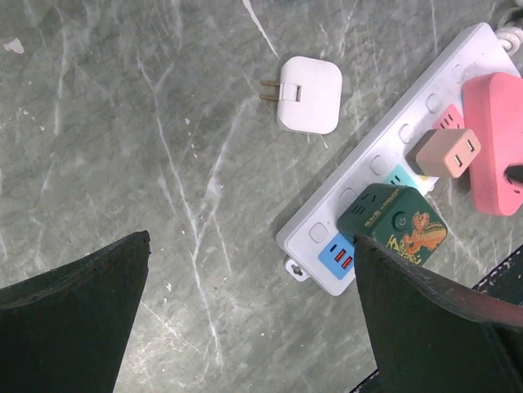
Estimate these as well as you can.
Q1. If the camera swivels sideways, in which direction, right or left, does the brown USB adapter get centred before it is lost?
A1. right

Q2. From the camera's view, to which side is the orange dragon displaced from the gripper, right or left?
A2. right

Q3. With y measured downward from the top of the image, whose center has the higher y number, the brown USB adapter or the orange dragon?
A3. the orange dragon

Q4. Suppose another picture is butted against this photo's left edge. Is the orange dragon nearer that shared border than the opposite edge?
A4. no

